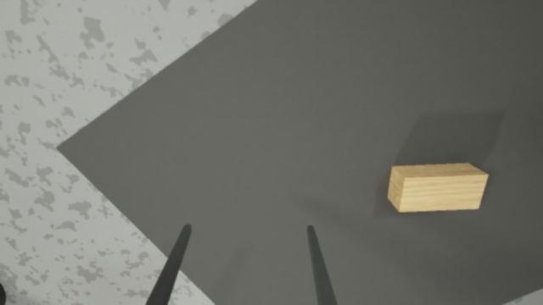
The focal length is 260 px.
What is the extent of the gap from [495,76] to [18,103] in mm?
359

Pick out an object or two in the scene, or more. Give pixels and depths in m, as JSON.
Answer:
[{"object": "block", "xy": [436, 187], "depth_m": 0.205}]

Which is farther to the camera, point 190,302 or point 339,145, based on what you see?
point 190,302

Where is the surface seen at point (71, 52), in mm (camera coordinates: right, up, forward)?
(-141, 70, 185)

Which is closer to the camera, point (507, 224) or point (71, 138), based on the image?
point (71, 138)

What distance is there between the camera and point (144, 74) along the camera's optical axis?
7.52 inches

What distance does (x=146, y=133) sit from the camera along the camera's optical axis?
0.21 m

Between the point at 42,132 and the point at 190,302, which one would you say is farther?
the point at 190,302

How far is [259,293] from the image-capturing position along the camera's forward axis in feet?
0.90

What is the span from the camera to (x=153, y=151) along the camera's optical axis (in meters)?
0.21

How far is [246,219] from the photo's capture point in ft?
0.78

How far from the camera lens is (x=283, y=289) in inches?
10.69

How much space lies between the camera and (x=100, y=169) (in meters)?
0.22

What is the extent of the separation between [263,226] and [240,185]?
48 millimetres

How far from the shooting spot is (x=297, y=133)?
0.688 feet

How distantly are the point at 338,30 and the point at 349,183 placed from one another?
123 millimetres

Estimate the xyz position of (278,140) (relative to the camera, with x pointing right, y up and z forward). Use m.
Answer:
(0.006, 0.010, 0.211)

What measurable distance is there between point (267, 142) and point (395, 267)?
18.6 cm
